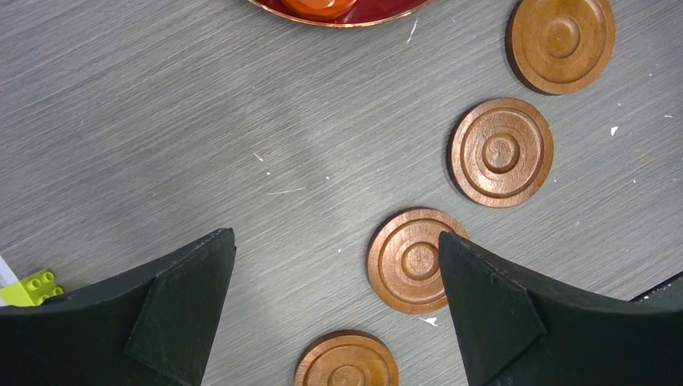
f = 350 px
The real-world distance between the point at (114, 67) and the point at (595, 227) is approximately 506mm.
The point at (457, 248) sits 126mm from the camera.
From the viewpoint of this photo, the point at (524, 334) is 80mm away.
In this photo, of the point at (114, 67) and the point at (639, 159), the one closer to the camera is the point at (114, 67).
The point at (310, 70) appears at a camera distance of 320mm.
